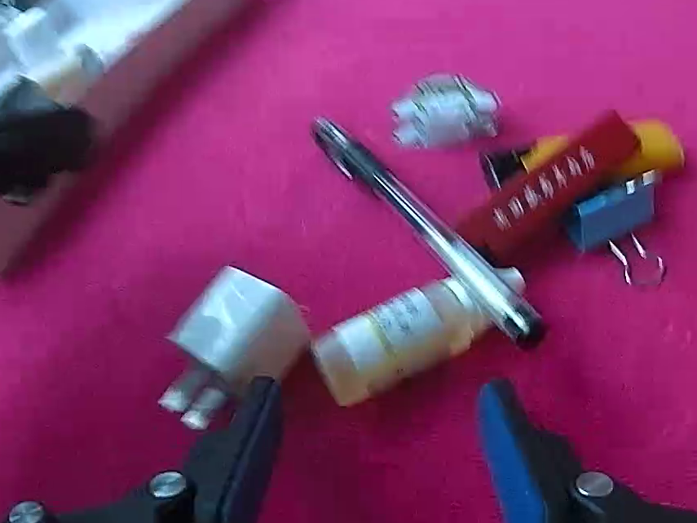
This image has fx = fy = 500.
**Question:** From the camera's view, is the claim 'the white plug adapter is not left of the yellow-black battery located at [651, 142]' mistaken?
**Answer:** Yes.

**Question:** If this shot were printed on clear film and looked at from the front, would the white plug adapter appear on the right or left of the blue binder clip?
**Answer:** Left.

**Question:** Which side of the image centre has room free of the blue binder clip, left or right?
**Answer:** Left.

